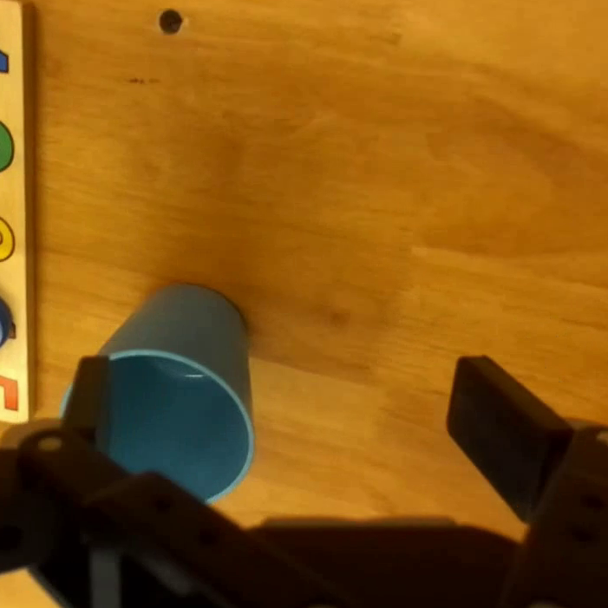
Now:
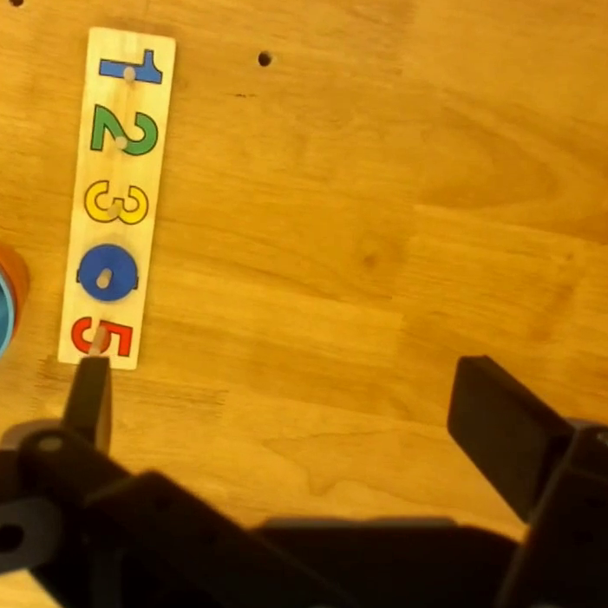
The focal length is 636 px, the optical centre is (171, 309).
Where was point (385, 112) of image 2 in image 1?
[369, 104]
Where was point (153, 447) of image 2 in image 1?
hidden
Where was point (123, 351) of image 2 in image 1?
[10, 404]
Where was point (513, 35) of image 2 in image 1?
out of view
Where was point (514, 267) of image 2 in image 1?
[572, 344]
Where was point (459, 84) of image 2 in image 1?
[506, 55]
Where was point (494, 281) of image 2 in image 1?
[535, 361]
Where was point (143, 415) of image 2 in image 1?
hidden
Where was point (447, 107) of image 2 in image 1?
[481, 95]
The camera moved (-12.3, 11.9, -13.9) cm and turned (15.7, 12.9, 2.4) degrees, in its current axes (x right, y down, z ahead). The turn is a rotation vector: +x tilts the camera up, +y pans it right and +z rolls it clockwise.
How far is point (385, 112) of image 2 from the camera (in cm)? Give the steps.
Match in image 1: (369, 104)
Lens distortion: small
Without the rotation = (369, 104) rotated by (-15.7, -12.9, -2.4) degrees = (209, 285)
Shift in x = 209 - 385 = -176 px
Pixels from centre = 209 - 171 = 38 px
Depth = (focal length * move right - pixels from centre * move ahead) / shift = (636 * (-12.3) - 38 * (-13.9)) / (-176) = (-7822.8 - (-528.2)) / (-176) = -7294.6 / (-176) = 41.4 cm
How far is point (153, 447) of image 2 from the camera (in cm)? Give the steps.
Match in image 1: hidden, so can't triangulate
Depth by eye ~ 46.1 cm
